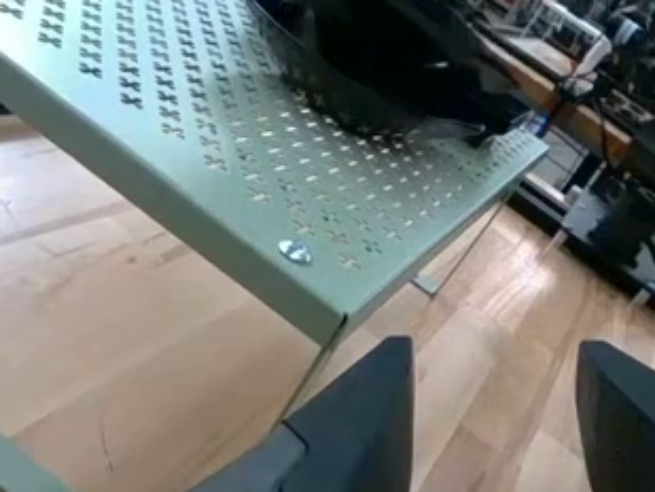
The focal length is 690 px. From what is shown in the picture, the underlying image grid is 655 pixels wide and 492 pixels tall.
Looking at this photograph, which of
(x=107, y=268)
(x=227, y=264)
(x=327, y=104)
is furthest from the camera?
(x=107, y=268)

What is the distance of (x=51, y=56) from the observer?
0.223 m

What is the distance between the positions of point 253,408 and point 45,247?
5.44 inches

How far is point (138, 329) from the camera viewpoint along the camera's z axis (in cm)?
36.0

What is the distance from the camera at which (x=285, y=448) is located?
7.0 centimetres

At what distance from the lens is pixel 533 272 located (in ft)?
2.166

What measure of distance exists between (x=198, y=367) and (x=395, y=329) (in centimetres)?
15.4

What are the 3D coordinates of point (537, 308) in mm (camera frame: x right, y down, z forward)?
(188, 56, 594)

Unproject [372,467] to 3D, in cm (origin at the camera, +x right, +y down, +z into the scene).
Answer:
(0.5, 2.2, 6.9)

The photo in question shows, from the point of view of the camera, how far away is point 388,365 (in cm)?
9.4

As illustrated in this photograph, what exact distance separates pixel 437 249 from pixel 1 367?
7.55 inches

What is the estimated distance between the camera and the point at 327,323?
17.8 centimetres

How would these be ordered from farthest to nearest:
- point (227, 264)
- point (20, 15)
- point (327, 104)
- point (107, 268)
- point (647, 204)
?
point (647, 204) → point (107, 268) → point (327, 104) → point (20, 15) → point (227, 264)

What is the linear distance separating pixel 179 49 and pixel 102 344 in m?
0.146

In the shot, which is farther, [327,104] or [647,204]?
[647,204]

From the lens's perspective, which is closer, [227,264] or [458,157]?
[227,264]

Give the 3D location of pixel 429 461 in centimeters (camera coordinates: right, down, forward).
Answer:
(5.6, 11.8, 36.9)

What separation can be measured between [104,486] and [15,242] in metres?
0.150

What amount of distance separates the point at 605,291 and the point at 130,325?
53.9 centimetres

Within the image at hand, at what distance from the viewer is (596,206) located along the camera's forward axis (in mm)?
877

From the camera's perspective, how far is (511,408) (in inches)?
17.44

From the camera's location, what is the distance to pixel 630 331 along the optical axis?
651 mm
